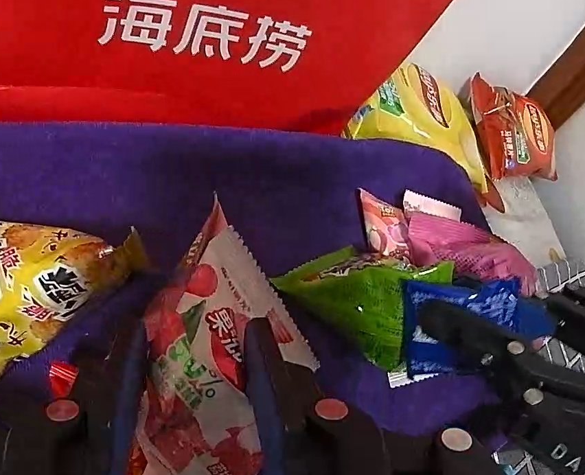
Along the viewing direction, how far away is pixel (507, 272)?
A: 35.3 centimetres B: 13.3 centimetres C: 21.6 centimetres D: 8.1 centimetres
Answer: C
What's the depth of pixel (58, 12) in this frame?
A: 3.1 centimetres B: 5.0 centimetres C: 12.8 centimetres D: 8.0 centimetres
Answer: C
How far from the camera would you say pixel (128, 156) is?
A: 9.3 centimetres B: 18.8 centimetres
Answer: B
